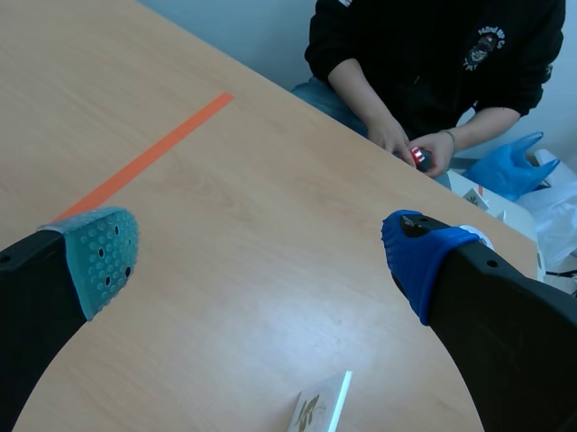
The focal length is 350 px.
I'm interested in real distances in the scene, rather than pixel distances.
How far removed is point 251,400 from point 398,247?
293 mm

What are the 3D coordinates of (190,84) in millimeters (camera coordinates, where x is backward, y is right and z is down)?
(-585, -173, -217)

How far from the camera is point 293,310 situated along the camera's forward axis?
16.05 inches

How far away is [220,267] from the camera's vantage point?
409 millimetres

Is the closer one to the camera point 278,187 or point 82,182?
point 82,182

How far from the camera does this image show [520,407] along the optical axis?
67mm

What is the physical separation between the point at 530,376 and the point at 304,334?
1.145 ft

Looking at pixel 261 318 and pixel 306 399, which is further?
pixel 261 318

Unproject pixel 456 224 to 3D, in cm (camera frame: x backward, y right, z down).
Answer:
(-60.8, 28.1, 1.8)

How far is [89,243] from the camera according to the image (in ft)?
0.328

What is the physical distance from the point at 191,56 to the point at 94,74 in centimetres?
17.4

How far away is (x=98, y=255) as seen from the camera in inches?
4.09

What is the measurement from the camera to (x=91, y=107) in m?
0.485

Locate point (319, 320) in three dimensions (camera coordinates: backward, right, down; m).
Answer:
(-0.411, 0.029, 0.125)

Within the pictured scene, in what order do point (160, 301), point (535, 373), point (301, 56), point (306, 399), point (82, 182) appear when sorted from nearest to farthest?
point (535, 373) < point (306, 399) < point (160, 301) < point (82, 182) < point (301, 56)

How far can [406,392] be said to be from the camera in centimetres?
39.5

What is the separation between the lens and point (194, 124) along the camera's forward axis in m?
0.532

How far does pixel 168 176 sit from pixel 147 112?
12.4 centimetres

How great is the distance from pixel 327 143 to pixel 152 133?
0.284 metres

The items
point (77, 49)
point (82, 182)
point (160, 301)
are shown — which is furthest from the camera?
point (77, 49)

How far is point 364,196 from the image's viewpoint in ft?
1.857

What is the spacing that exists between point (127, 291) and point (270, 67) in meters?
0.975

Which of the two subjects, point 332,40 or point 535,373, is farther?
point 332,40
